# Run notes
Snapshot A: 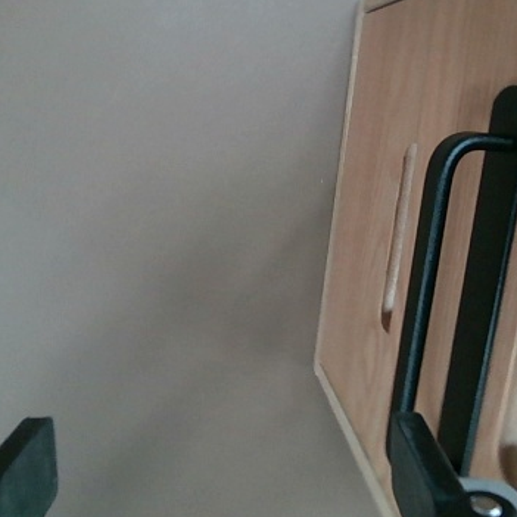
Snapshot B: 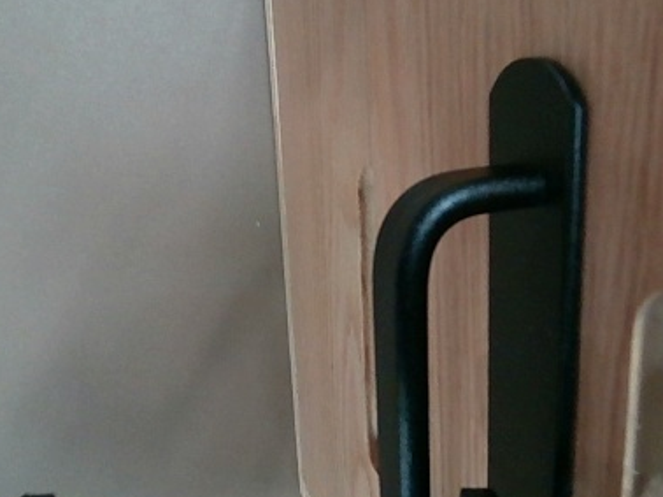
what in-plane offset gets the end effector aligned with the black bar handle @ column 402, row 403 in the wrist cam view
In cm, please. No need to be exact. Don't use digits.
three centimetres to the right; three centimetres up

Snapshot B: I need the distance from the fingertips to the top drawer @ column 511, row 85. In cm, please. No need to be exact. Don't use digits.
ten centimetres

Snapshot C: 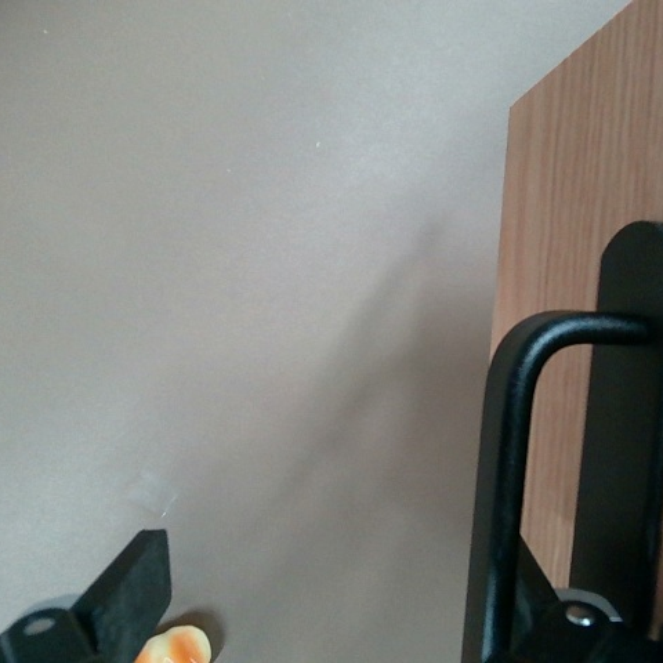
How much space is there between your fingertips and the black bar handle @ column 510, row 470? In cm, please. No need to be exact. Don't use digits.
seven centimetres

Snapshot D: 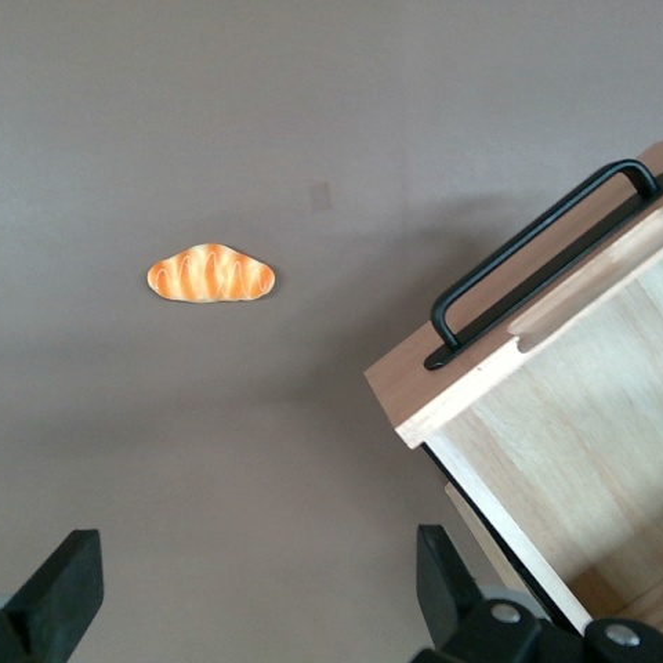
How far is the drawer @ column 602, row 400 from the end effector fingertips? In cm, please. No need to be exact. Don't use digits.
thirty-six centimetres

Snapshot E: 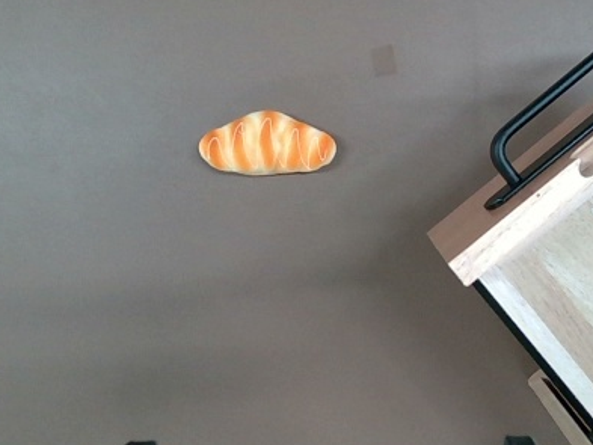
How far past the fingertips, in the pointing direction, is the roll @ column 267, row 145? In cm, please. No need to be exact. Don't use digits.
forty-two centimetres

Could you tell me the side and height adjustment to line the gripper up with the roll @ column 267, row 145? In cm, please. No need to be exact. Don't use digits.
nine centimetres to the left; seven centimetres up

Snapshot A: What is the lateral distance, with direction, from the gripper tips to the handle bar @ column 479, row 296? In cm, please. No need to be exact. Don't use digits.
eleven centimetres to the right

